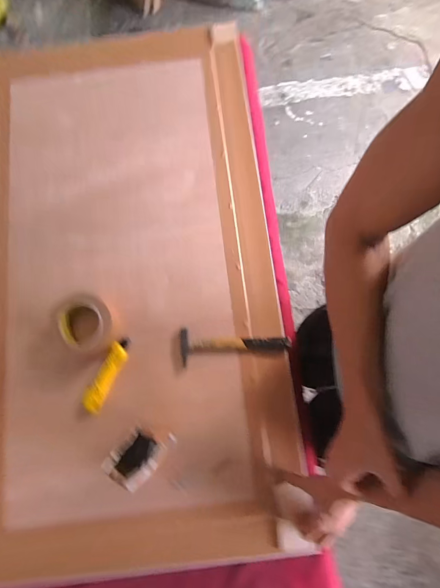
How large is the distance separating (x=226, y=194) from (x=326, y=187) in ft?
3.399

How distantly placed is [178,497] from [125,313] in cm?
34.8

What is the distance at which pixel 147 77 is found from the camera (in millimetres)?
734

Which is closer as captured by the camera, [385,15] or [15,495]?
[15,495]

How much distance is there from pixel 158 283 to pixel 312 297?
0.955 meters

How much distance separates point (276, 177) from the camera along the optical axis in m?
1.553

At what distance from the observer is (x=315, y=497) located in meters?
0.455

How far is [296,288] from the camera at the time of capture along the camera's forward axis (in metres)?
1.420

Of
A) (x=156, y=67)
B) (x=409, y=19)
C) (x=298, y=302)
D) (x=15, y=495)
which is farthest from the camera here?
(x=409, y=19)

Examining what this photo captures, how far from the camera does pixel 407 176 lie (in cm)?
23.2

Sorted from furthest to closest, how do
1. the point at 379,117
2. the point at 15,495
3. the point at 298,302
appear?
the point at 379,117 → the point at 298,302 → the point at 15,495

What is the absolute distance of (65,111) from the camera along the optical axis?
0.700 m

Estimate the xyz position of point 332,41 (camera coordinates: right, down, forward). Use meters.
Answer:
(0.605, -1.333, 1.773)

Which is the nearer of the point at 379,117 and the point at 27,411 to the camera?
the point at 27,411

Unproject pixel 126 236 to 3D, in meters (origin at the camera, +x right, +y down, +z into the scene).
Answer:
(-0.194, -0.116, 0.657)

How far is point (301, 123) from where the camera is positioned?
1.628 meters

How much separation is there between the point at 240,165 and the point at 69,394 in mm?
596

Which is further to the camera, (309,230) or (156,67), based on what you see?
(309,230)

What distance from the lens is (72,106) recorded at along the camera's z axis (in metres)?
0.701

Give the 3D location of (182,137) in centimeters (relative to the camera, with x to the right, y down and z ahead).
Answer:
(-8.3, -34.3, 72.0)

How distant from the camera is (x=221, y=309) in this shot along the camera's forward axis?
1.982ft

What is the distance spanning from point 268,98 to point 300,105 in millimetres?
168

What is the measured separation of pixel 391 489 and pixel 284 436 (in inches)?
8.17
